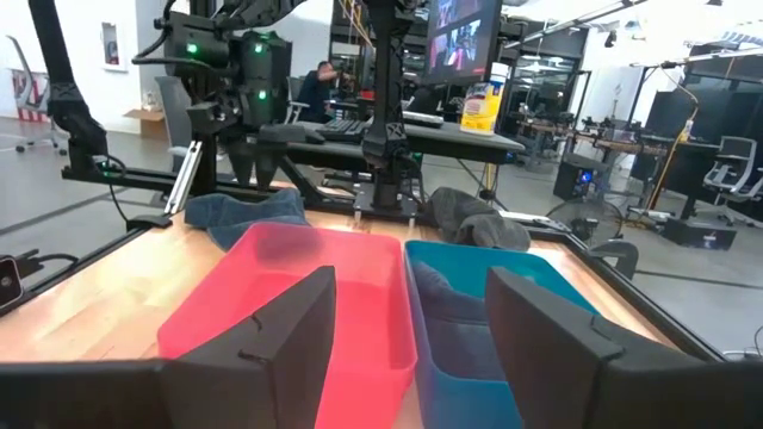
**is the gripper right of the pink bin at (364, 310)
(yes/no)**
Yes

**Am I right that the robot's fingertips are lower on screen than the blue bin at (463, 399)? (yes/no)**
No

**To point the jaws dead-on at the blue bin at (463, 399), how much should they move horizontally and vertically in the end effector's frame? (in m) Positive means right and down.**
[+0.048, +0.159]

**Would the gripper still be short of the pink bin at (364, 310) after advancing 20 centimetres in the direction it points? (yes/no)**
Yes

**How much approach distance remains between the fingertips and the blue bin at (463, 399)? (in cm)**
11.1

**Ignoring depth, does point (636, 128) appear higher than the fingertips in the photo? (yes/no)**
Yes

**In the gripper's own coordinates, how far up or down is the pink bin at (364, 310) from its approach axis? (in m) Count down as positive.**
+0.209

